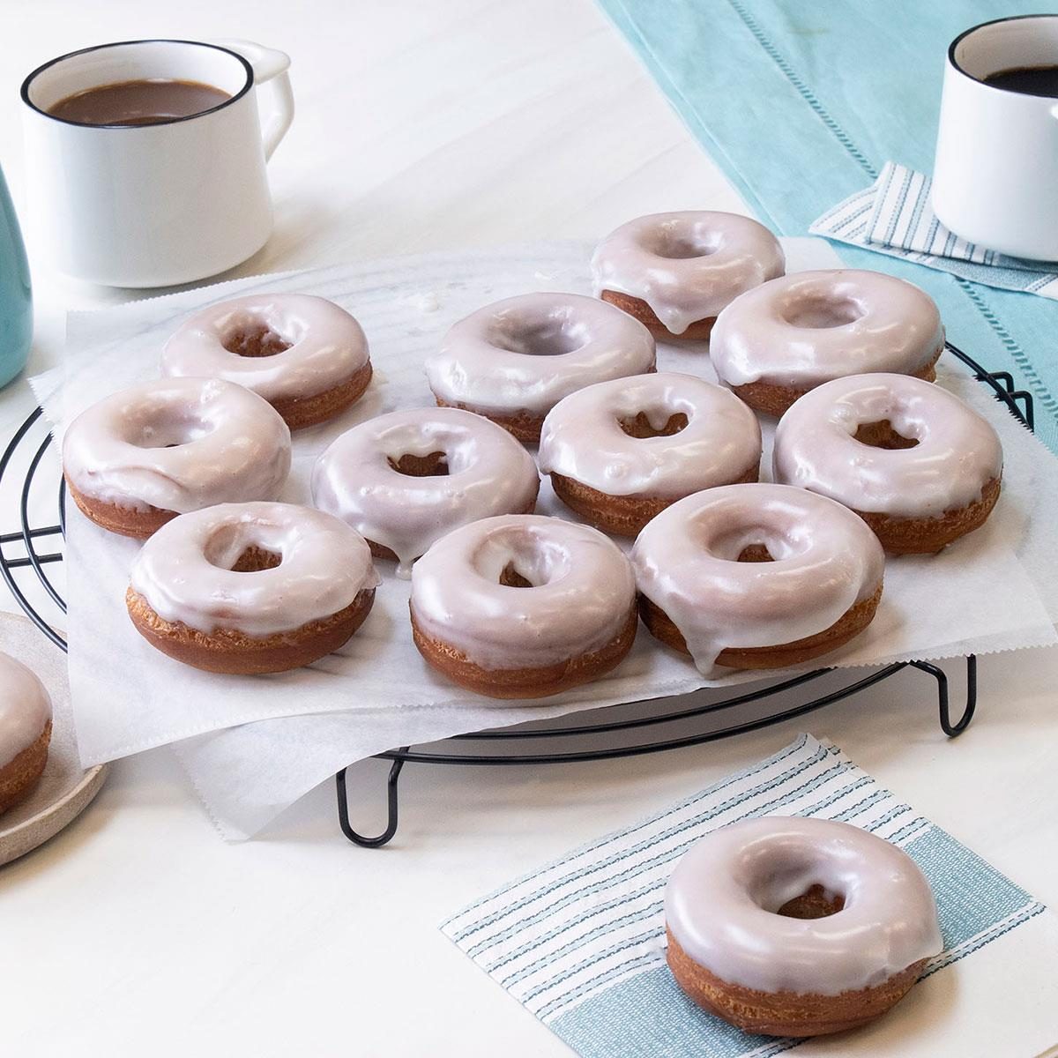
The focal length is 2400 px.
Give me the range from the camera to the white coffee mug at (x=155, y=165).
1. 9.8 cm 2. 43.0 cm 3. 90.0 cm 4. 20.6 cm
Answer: 3
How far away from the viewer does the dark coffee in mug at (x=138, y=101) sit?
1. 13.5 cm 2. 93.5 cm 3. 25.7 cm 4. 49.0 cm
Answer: 2
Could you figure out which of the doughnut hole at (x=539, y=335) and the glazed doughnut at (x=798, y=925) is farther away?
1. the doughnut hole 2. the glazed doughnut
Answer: 1
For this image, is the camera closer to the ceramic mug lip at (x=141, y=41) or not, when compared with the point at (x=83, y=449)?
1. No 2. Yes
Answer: 1
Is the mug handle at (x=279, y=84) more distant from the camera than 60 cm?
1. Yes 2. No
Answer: 1
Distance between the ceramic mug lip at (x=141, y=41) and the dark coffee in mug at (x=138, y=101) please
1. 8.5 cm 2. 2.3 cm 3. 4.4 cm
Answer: 2
